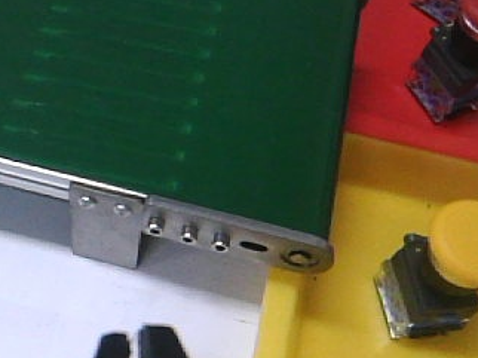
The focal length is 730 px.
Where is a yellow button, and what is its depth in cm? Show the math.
Pixel: (475, 242)
Edge pixels: (477, 201), (477, 287)
Apparent size = 287 − 201 = 86 px
Real size ≈ 3.6 cm
Distance from the camera = focal length × real size / apparent size = 730 × 3.6 / 86 = 30.6 cm
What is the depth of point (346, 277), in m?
0.363
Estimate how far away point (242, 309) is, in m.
0.354
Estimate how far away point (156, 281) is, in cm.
36.0
